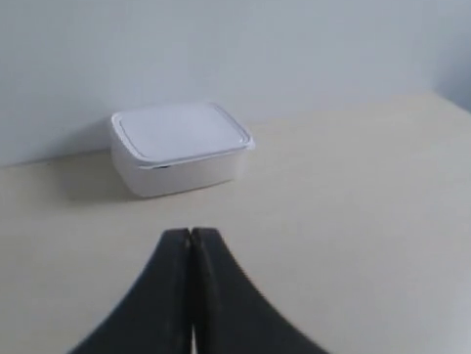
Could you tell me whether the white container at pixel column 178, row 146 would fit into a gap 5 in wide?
No

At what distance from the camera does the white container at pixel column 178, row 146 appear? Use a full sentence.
The z-distance from the camera to the white container at pixel column 178, row 146 is 0.637 m.

